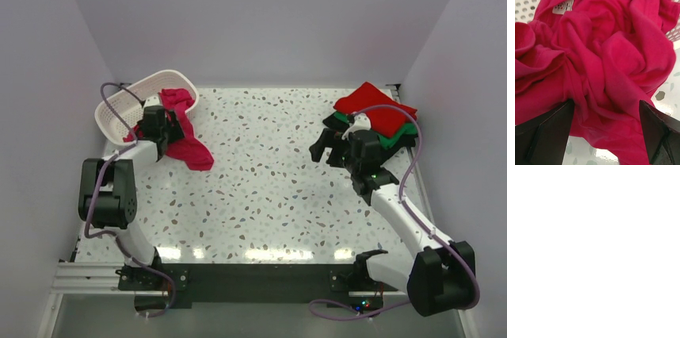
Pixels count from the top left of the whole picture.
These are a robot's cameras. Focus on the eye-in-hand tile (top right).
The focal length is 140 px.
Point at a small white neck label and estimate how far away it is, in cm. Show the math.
Position in the image: (563, 6)
Edges: (553, 13), (572, 3)
Size in the image = √((572 - 553)² + (13 - 3)²) = 21 px
True size ≈ 3.2 cm
Depth = focal length × true size / size in the image = 140 × 3.2 / 21 = 21.3 cm
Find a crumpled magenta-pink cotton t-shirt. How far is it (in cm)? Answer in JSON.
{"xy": [604, 64], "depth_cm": 13.0}
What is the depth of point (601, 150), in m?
0.211
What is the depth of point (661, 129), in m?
0.083
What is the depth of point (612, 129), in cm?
16.9
